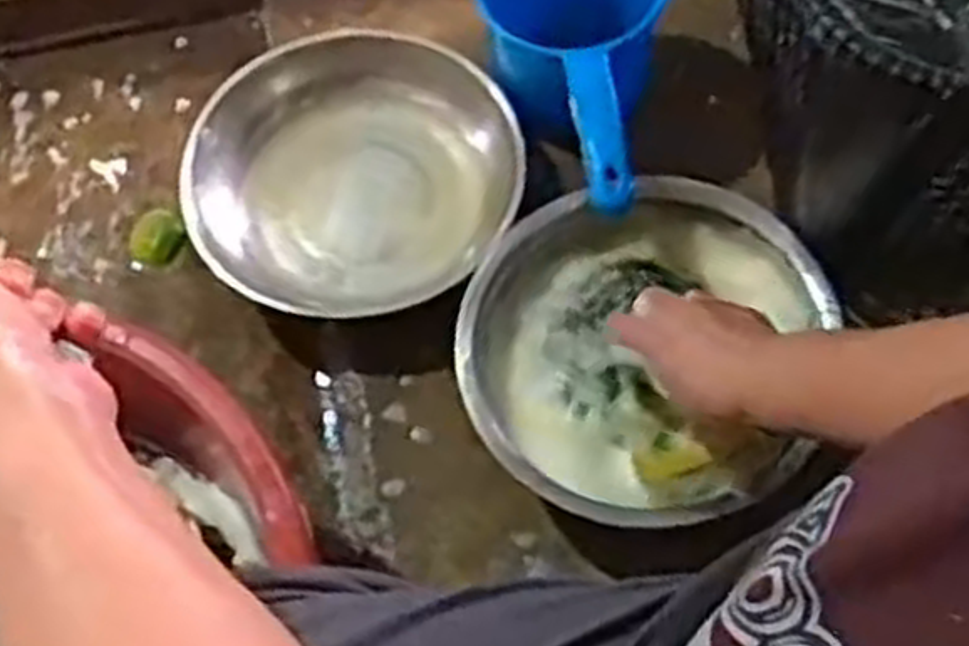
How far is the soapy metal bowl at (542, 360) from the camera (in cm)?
83.2
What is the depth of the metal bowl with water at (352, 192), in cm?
92.5
